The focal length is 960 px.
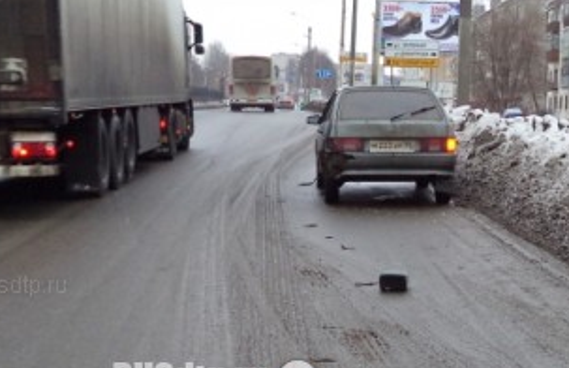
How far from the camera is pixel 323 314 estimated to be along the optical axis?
6.64 meters

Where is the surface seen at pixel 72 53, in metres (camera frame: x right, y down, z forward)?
(-2.48, -1.53, 11.17)

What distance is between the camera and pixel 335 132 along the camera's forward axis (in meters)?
12.4

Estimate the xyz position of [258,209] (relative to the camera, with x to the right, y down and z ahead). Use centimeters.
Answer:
(-34, 33, 1223)

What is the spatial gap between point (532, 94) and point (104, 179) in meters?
61.8

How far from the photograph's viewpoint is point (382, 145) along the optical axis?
12443 mm

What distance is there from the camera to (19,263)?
841 centimetres

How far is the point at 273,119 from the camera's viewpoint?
42.2m

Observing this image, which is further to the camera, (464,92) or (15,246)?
(464,92)

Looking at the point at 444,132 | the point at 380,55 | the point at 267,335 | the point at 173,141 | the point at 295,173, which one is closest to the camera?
the point at 267,335

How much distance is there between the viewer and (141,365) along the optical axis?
5.32 meters

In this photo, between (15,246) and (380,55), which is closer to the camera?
(15,246)

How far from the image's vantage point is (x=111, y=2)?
1368cm

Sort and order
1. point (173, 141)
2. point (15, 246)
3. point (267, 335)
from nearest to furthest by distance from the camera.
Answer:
point (267, 335) → point (15, 246) → point (173, 141)

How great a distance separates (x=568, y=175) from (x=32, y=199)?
695 cm

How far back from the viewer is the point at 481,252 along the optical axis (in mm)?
9196

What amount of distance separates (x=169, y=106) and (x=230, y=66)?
3591 centimetres

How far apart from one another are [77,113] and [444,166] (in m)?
4.68

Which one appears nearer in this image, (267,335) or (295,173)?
(267,335)

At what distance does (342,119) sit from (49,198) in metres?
4.23

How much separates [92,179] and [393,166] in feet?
13.6

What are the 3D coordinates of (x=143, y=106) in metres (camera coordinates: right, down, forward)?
(-2.48, -1.37, 16.79)

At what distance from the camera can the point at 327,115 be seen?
45.1ft
